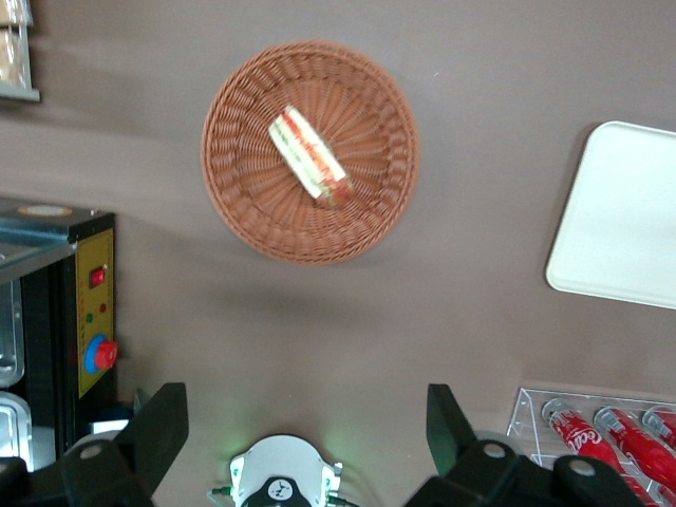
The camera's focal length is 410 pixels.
If this photo were rotated a quarter turn clockwise, would the red button at [107, 353] end up above or below the wicker?

Above

From the camera's viewpoint, on which side of the wicker is the red button at [107, 353] located: right or left?

Left

